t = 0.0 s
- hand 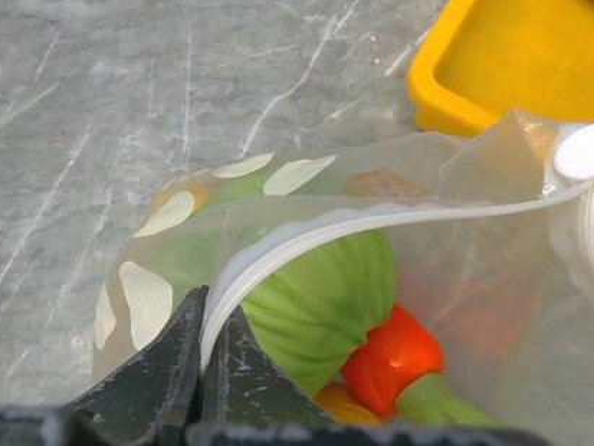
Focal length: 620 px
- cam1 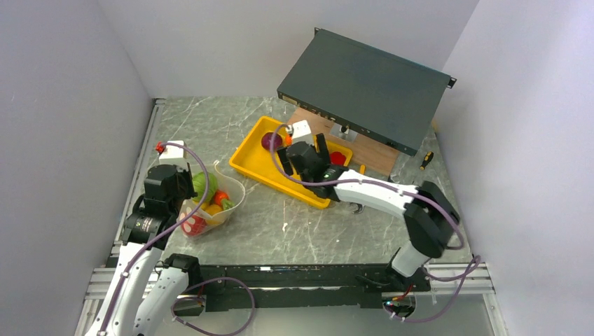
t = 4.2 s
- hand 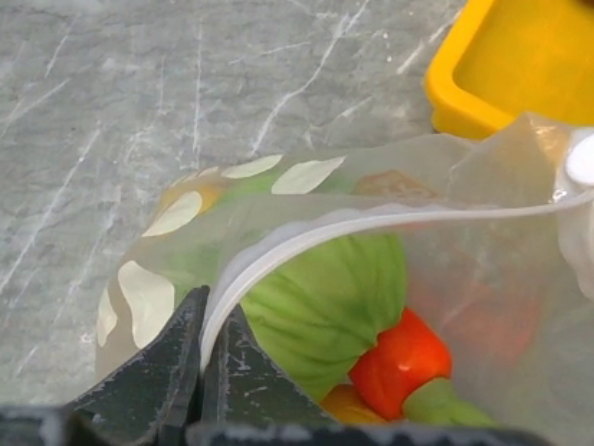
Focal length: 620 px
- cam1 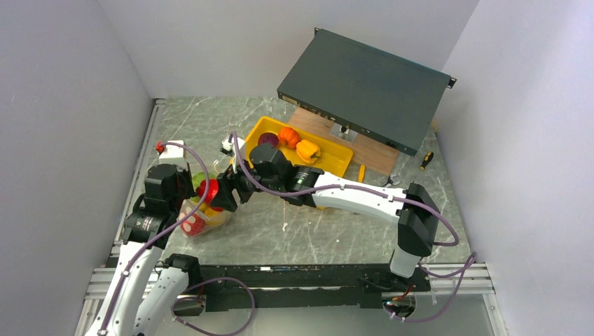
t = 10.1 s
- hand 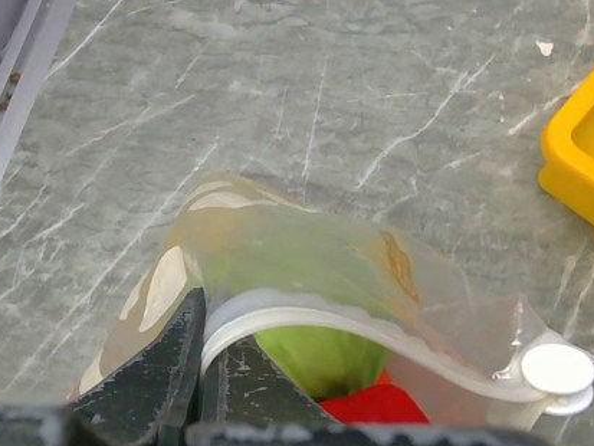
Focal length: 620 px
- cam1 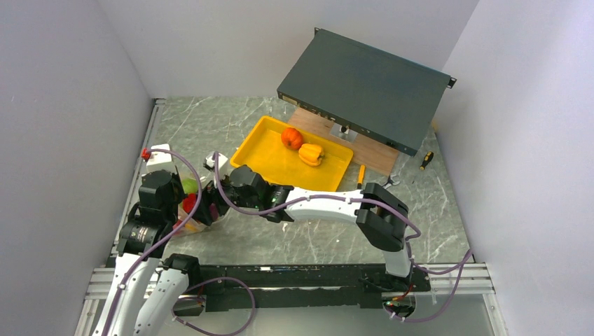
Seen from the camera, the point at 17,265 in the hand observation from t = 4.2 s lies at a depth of 34.7cm.
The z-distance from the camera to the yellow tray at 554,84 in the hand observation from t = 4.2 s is 38.5cm.
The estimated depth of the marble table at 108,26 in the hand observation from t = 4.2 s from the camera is 38.5cm.
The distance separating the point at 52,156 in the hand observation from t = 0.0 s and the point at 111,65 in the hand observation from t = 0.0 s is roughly 6.8cm.
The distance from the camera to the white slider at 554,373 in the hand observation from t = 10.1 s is 15.1cm.
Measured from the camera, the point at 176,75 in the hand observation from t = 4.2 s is 37.9cm away.
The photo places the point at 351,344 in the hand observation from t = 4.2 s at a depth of 21.2cm.
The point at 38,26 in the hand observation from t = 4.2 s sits 38.3cm from the camera.
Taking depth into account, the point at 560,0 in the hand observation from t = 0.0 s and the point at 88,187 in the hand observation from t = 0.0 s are 31.5cm apart.
